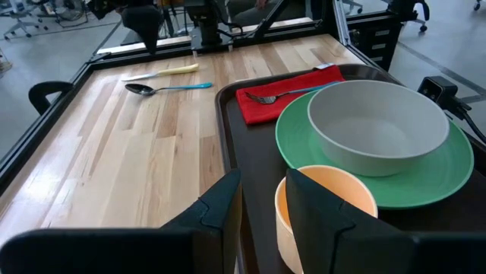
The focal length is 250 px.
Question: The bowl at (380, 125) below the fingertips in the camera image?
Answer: No.

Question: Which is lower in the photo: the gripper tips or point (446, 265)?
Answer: Point (446, 265) is lower in the photo.

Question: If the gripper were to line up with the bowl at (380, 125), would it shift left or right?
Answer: The answer is right.

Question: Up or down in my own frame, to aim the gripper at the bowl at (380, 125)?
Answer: Move the gripper down.

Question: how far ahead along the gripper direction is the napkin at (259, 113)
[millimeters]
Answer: 363 millimeters forward.

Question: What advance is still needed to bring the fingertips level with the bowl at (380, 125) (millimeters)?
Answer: About 280 millimeters along the axis.

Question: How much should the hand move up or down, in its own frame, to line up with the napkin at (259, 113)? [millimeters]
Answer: You'd move 59 millimeters down.

